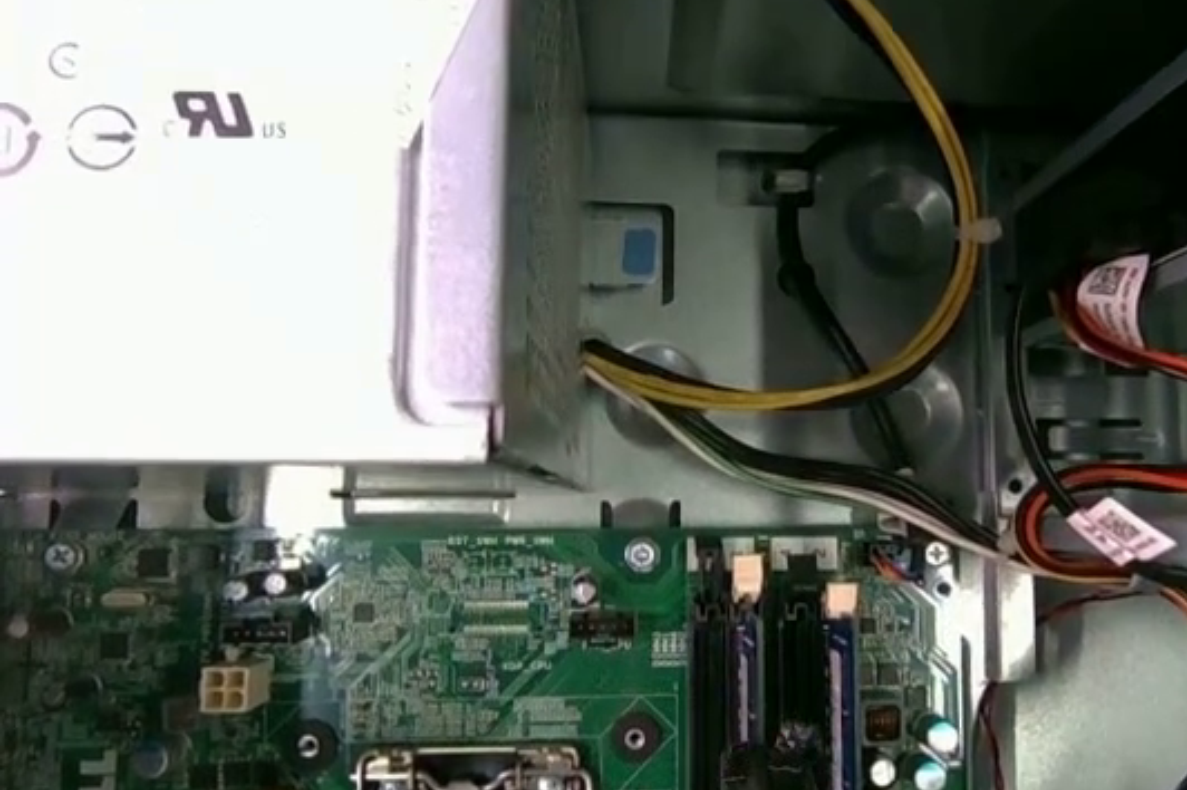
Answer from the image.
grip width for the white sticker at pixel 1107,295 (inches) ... 0.5
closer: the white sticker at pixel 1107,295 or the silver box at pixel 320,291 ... silver box
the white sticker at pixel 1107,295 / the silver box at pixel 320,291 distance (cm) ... 14.7
